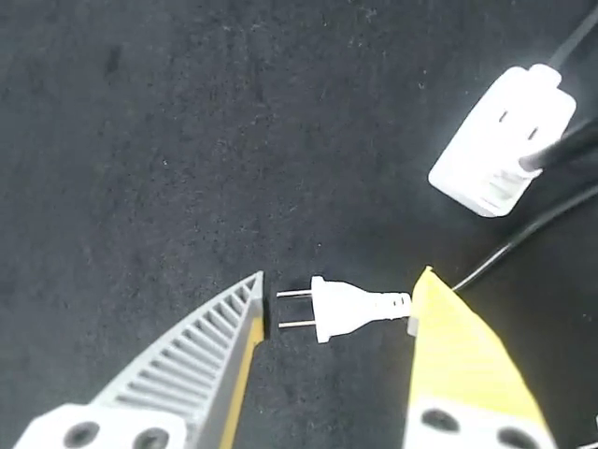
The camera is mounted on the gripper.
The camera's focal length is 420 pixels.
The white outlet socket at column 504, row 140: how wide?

It measures about 0.027 m.

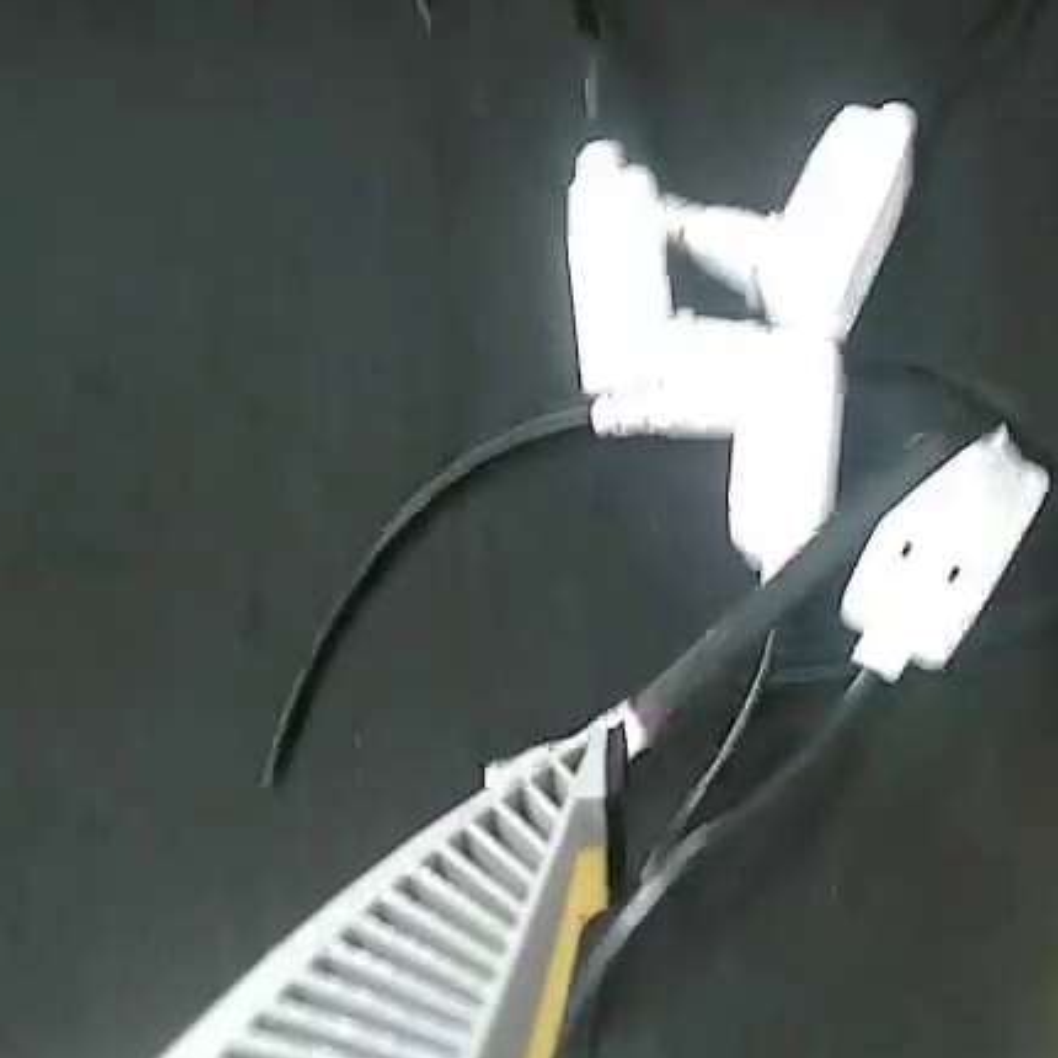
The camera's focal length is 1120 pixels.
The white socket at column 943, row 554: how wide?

It measures about 0.030 m.

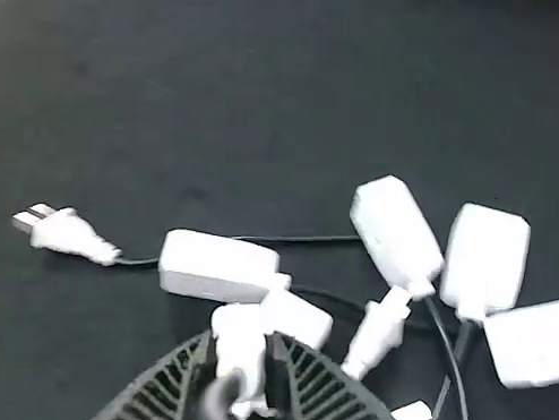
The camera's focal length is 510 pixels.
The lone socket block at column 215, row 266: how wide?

It measures about 0.029 m.

